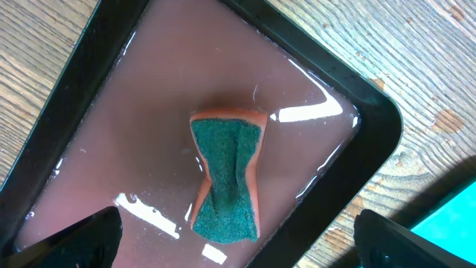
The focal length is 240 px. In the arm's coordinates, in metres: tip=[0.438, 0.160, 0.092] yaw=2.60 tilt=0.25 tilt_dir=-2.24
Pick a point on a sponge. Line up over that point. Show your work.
Sponge: at (226, 179)
Where the gripper would land: (234, 165)
Offset right in the image ≈ -0.005 m
Offset up in the image ≈ -0.010 m
Image right, in the arm's axes = (cos(yaw), sin(yaw)) = (cos(2.60), sin(2.60)) = (-0.857, 0.516)
Image up, in the arm's axes = (-sin(yaw), cos(yaw)) = (-0.516, -0.857)
Move = offset right × image right + offset up × image up = -0.005 × (-0.857, 0.516) + (-0.010) × (-0.516, -0.857) = (0.009, 0.006) m
Goal = tip + move = (0.438, 0.160) + (0.009, 0.006) = (0.447, 0.166) m
Length of the move = √(0.009² + 0.006²) = 0.011 m
Lined up already (within 0.02 m)? 0.011 < 0.02, so yes
